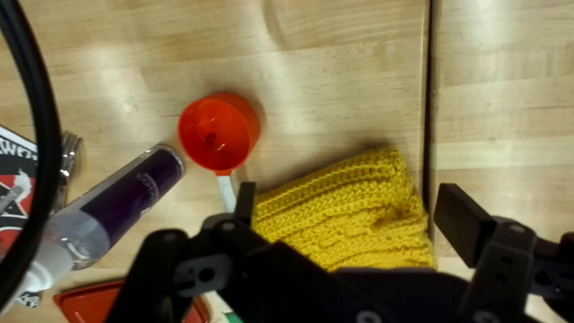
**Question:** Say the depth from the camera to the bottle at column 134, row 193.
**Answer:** about 28.6 cm

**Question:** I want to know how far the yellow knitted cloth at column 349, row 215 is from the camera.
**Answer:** about 30.0 cm

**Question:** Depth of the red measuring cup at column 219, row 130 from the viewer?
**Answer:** about 33.8 cm

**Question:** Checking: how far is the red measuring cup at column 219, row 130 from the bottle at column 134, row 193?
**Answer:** about 10.2 cm

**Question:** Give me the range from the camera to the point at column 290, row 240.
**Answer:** about 32.9 cm

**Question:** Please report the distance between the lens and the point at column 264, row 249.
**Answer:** about 9.5 cm

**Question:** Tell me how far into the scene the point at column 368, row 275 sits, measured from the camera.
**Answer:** about 9.4 cm

